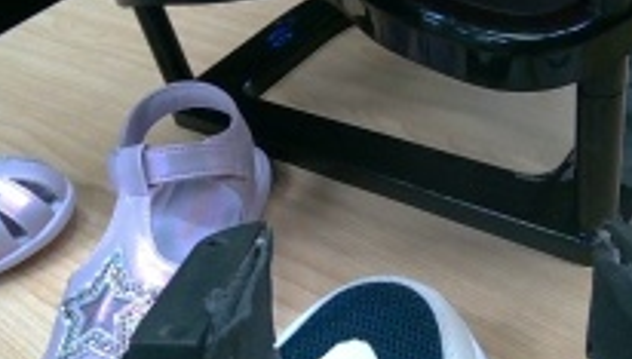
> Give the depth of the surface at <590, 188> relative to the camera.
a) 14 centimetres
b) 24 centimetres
b
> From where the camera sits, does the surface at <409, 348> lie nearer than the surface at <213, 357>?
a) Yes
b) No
b
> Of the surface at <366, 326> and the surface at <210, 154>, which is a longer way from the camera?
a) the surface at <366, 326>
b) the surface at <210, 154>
b
